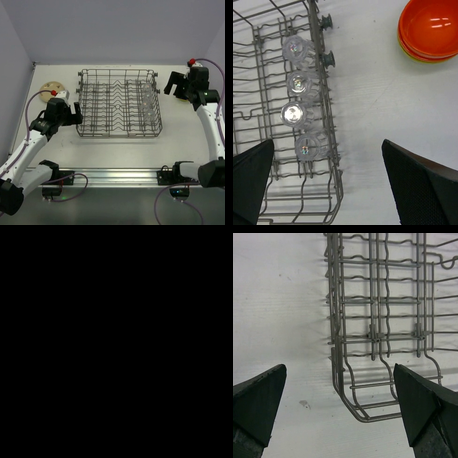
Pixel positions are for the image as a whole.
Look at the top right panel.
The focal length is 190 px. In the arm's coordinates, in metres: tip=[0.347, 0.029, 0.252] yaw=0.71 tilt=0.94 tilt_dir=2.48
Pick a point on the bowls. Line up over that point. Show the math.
Bowls: pixel (435, 29)
Spot straight below the gripper: (357, 128)
Error right in the image ≈ 0.134 m
Error up in the image ≈ 0.166 m
Image right, in the arm's axes = (cos(yaw), sin(yaw)) = (cos(0.71), sin(0.71)) = (0.758, 0.652)
Image up, in the arm's axes = (-sin(yaw), cos(yaw)) = (-0.652, 0.758)
Move = error right × image right + error up × image up = 0.134 × (0.758, 0.652) + 0.166 × (-0.652, 0.758) = (-0.007, 0.213) m
Target = tip + move = (0.347, 0.029) + (-0.007, 0.213) = (0.340, 0.242) m
Distance to move = √((-0.007)² + 0.213²) = 0.213 m
Lined up already (within 0.02 m)? 0.213 ≥ 0.02, so no
